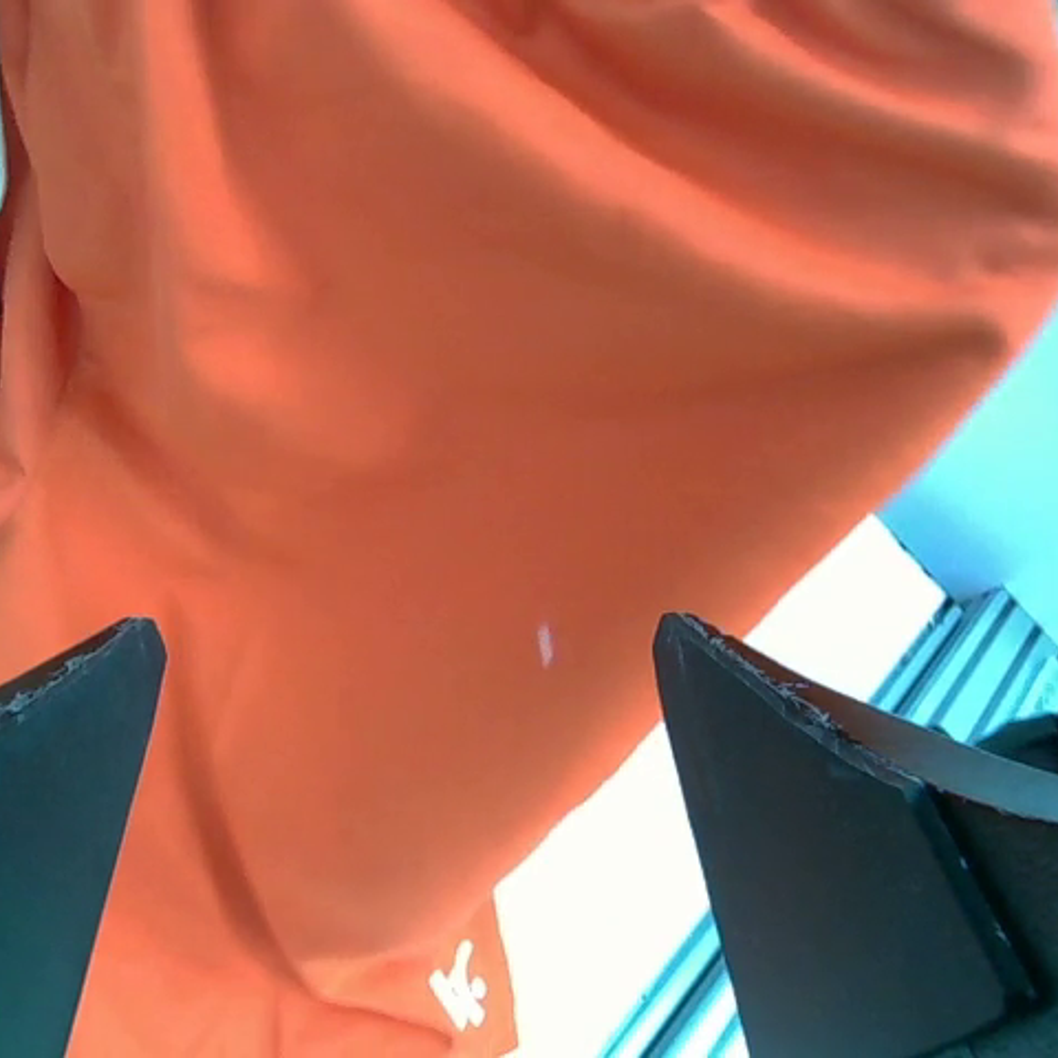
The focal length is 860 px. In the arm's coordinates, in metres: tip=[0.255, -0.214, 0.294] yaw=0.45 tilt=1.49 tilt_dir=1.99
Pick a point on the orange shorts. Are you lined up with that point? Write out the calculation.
Orange shorts: pixel (455, 375)
Where the gripper would land, going straight down: (179, 898)
Error right in the picture ≈ 0.021 m
Error up in the picture ≈ 0.083 m
Picture right, in the arm's axes = (cos(yaw), sin(yaw)) = (cos(0.45), sin(0.45)) = (0.900, 0.435)
Picture up, in the arm's axes = (-sin(yaw), cos(yaw)) = (-0.435, 0.900)
Move = error right × picture right + error up × picture up = 0.021 × (0.900, 0.435) + 0.083 × (-0.435, 0.900) = (-0.017, 0.084) m
Target = tip + move = (0.255, -0.214) + (-0.017, 0.084) = (0.238, -0.130) m
Length of the move = √((-0.017)² + 0.084²) = 0.086 m
Lined up (within 0.02 m)? 0.086 ≥ 0.02, so no
